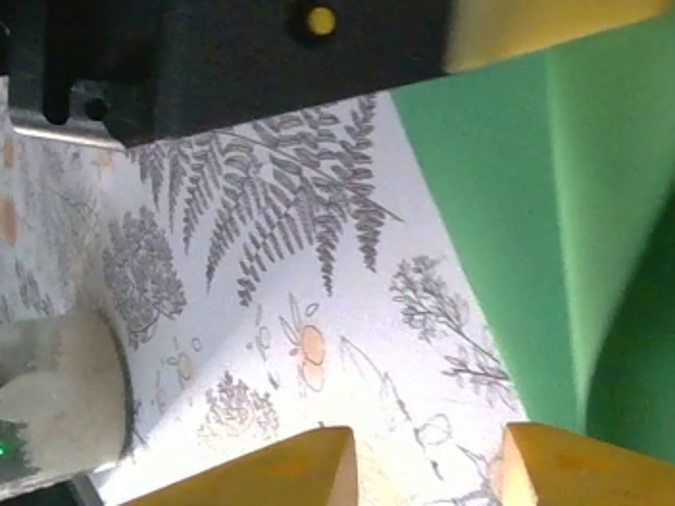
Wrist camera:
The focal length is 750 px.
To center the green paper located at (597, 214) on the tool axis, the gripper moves 28 millimetres right and 13 millimetres up.
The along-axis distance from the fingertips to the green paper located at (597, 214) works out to 41 millimetres.
